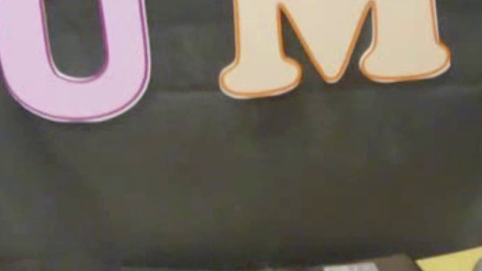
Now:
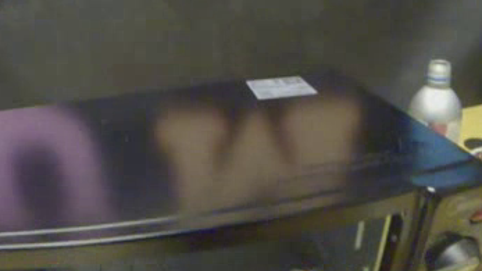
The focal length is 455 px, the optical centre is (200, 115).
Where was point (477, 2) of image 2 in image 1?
out of view
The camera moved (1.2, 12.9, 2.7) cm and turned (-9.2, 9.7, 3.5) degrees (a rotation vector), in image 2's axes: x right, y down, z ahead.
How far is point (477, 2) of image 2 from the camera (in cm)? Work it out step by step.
Same point in image 1: out of view, so can't triangulate
Depth ~ 71.2 cm
